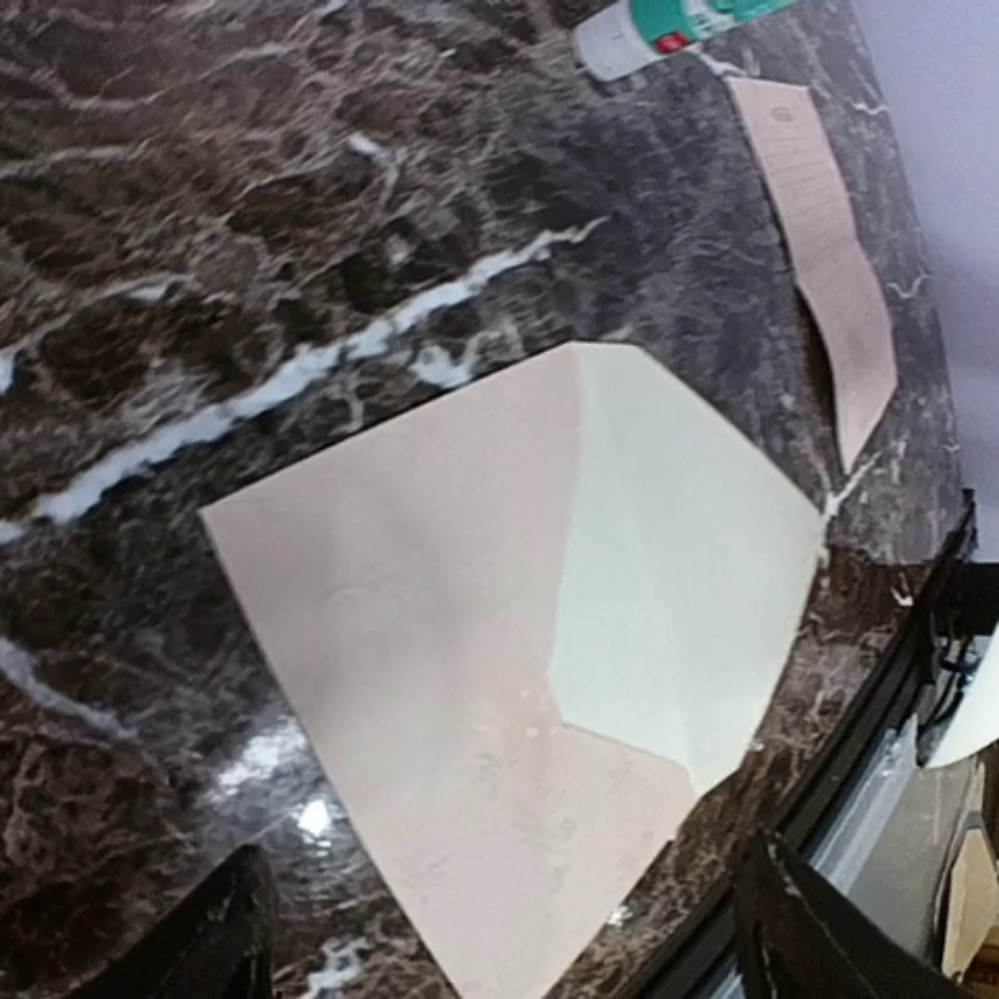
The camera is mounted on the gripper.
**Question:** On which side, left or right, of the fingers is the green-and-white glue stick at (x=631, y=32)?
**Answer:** right

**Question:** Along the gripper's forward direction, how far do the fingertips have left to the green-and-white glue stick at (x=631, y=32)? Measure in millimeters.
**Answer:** 169 millimeters

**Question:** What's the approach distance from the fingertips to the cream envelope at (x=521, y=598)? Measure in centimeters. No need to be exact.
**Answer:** 9 centimeters

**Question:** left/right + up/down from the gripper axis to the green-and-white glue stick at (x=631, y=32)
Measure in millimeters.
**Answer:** 40 millimeters right, 145 millimeters up

